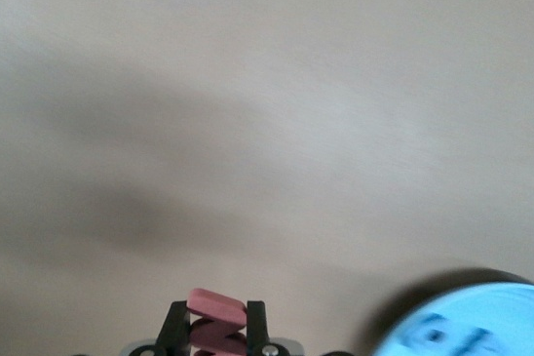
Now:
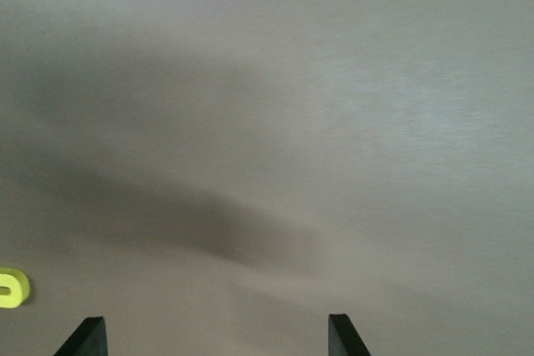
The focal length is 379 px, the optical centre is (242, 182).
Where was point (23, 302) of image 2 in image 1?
out of view
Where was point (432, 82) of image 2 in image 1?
[120, 164]
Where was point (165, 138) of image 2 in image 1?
out of view
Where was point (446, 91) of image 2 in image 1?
[133, 170]
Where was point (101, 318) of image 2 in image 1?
on the gripper
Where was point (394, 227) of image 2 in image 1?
[115, 274]
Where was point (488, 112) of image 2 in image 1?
[168, 183]
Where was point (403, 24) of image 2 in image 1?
[91, 124]
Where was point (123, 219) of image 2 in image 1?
out of view
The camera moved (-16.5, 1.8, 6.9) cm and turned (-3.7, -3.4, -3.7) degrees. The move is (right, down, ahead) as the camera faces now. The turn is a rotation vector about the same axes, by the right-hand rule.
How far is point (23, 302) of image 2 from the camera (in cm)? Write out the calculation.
Match in image 1: out of view, so can't triangulate
Depth ~ 23.3 cm
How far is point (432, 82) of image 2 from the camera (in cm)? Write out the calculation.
Match in image 1: (120, 164)
Lens distortion: small
Corrected for the turn = (120, 164) rotated by (3.7, 3.4, 3.7) degrees = (146, 133)
Shift in x = 146 - 432 = -286 px
Pixels from centre = 146 - 242 = -96 px
Depth = (focal length * move right - pixels from centre * move ahead) / shift = (379 * (-16.5) - (-96) * 6.9) / (-286) = (-6253.5 - (-662.4)) / (-286) = -5591.1 / (-286) = 19.5 cm
